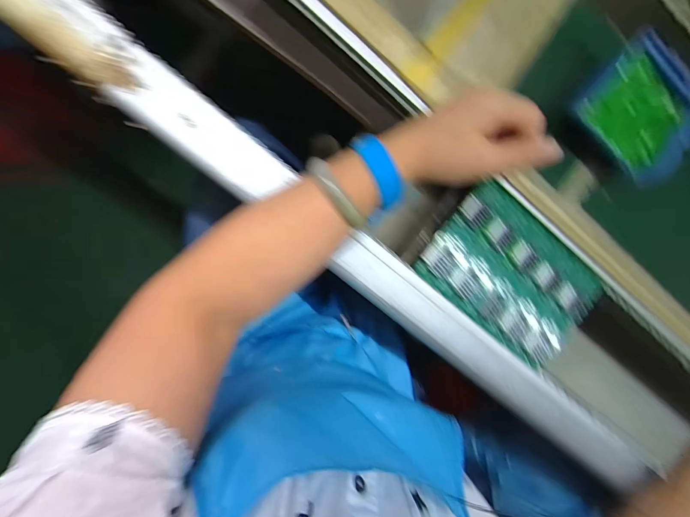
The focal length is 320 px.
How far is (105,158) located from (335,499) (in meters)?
1.320

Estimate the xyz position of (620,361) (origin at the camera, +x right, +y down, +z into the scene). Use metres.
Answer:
(0.413, 0.155, 0.484)

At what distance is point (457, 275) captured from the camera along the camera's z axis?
0.337m

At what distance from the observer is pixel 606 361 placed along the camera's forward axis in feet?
1.631

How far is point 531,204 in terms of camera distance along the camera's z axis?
1.117ft

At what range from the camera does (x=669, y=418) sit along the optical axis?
19.82 inches

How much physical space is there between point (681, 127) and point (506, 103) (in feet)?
0.878

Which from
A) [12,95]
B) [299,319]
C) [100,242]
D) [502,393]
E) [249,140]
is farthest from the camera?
[100,242]

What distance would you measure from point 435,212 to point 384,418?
0.827ft

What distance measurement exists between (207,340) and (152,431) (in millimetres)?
64

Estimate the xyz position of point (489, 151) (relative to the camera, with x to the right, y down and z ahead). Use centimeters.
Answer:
(11.0, -8.2, 24.6)

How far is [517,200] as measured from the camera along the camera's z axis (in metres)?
0.337

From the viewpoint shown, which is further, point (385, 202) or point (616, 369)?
point (616, 369)

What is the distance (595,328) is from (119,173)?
1.397 meters

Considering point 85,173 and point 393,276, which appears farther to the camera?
point 85,173

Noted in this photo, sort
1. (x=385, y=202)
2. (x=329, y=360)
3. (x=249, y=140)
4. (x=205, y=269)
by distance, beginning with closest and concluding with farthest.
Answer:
(x=205, y=269) < (x=385, y=202) < (x=249, y=140) < (x=329, y=360)

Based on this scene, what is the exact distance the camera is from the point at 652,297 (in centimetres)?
35.7

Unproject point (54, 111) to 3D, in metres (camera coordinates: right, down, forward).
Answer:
(-0.915, -0.464, 1.017)

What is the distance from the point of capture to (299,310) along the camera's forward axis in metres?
0.485

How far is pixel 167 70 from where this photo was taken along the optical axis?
0.947 feet

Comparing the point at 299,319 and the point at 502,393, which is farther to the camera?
the point at 299,319

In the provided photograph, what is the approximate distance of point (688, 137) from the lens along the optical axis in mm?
329

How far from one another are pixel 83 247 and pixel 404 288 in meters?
1.323
